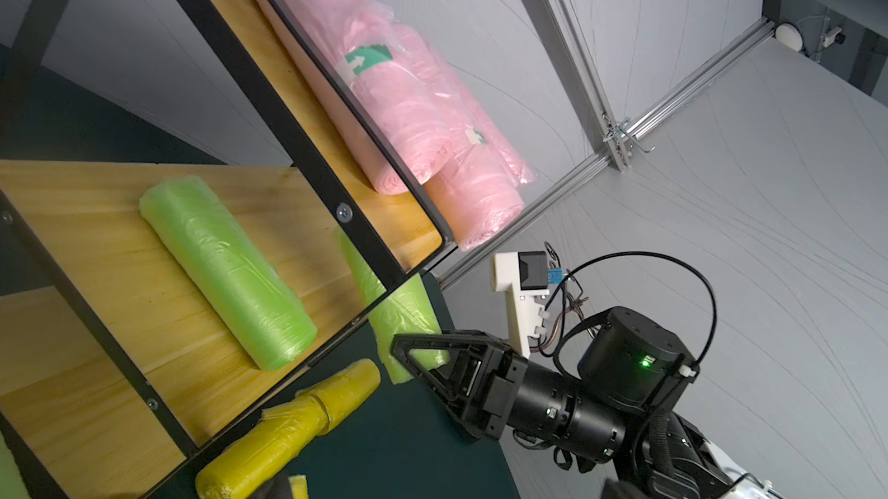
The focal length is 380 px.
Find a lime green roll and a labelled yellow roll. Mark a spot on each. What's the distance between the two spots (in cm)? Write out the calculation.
Lime green roll: at (228, 267), depth ≈ 26.2 cm
Labelled yellow roll: at (343, 391), depth ≈ 51.3 cm
Difference across the image ≈ 14.4 cm
Depth difference = 51.3 - 26.2 = 25.1 cm
Total distance = sqrt(difference across the image^2 + depth difference^2) = sqrt(14.4^2 + 25.1^2) = 28.9 cm
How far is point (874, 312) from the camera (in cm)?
60.5
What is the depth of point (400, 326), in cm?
32.4
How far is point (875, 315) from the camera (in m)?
0.604
